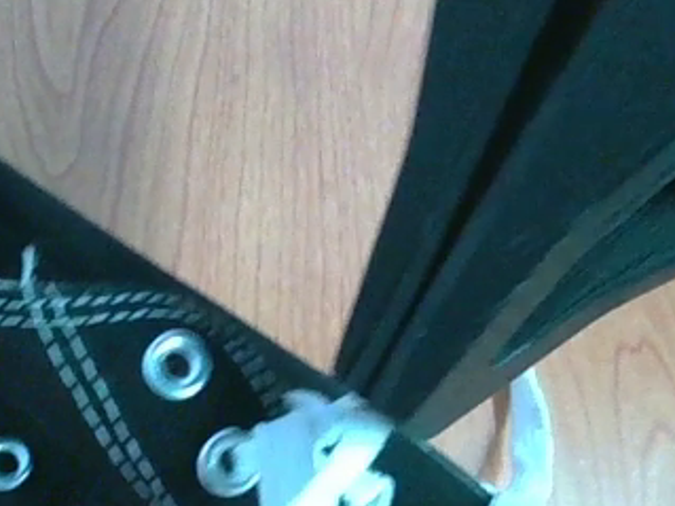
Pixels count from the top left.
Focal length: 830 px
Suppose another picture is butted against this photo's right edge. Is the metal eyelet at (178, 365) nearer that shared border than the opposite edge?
No.
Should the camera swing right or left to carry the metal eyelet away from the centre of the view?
Right.
